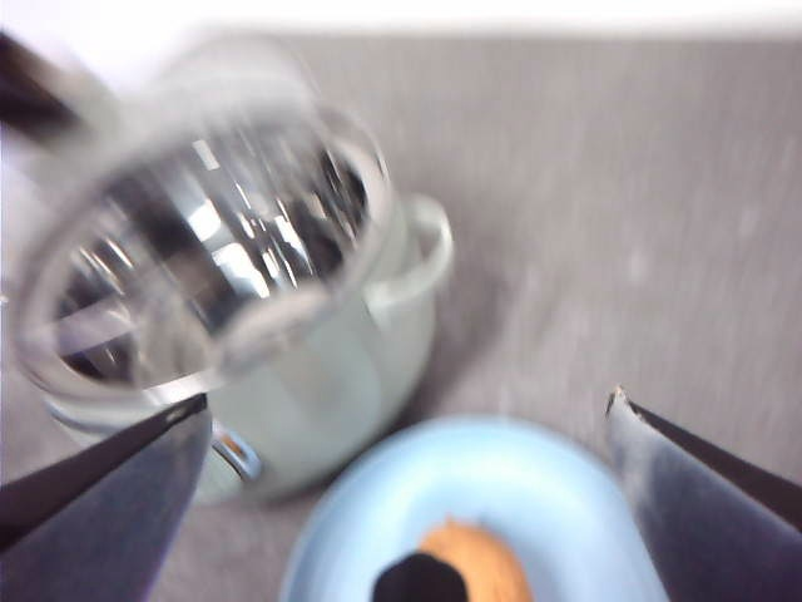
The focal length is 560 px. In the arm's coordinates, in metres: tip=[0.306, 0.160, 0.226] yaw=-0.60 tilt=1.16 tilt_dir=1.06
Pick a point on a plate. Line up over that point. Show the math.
Plate: pixel (505, 475)
Going straight down, the gripper lands: below the image
Offset right in the image ≈ 0.019 m
Offset up in the image ≈ 0.086 m
Image right, in the arm's axes = (cos(yaw), sin(yaw)) = (cos(-0.60), sin(-0.60)) = (0.825, -0.565)
Image up, in the arm's axes = (-sin(yaw), cos(yaw)) = (0.565, 0.825)
Move = offset right × image right + offset up × image up = 0.019 × (0.825, -0.565) + 0.086 × (0.565, 0.825) = (0.064, 0.060) m
New position = tip + move = (0.306, 0.160) + (0.064, 0.060) = (0.370, 0.220) m
Distance to move = √(0.064² + 0.060²) = 0.088 m
Lined up to begin with (within 0.02 m)? 0.088 ≥ 0.02, so no
